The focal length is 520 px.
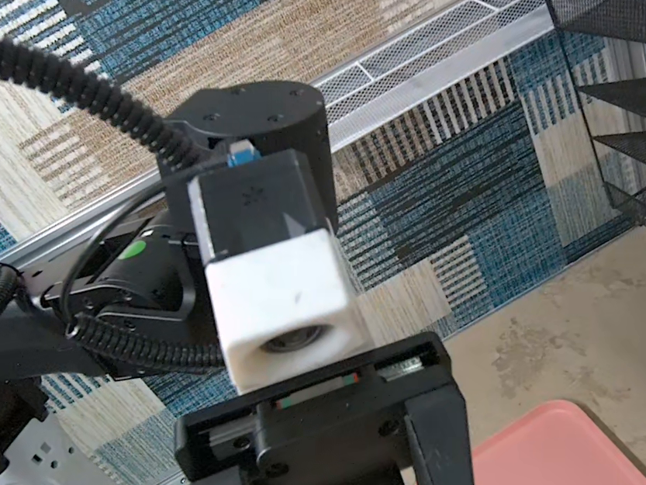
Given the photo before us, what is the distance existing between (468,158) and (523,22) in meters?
0.20

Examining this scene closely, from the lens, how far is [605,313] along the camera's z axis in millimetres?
671

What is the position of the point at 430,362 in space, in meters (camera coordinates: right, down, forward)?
(0.044, 0.045, 0.204)

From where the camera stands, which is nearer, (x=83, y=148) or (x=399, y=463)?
(x=399, y=463)

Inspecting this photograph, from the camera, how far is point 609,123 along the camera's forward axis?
753 mm

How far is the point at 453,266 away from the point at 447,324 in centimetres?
10.2

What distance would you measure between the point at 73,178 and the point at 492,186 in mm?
575

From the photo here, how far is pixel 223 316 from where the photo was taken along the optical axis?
131mm

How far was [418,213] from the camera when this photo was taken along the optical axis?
0.78 meters

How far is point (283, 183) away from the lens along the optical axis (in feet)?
0.47

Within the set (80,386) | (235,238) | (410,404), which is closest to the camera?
(235,238)

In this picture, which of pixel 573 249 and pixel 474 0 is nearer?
pixel 474 0

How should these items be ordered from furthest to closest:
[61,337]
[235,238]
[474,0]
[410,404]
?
[474,0] > [61,337] > [410,404] > [235,238]

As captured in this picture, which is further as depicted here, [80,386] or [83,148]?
[80,386]

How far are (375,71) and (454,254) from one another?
0.31 metres

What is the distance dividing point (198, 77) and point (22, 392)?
1.274ft

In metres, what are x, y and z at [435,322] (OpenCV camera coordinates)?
(0.193, 0.127, 0.857)

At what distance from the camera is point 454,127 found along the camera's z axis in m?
0.74

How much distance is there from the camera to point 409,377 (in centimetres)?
19.4

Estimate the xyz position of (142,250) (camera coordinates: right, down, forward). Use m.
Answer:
(-0.096, 0.005, 0.299)

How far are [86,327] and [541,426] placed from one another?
19.78 inches

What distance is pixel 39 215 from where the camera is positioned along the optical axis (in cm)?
71.1

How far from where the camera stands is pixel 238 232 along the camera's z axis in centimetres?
13.8
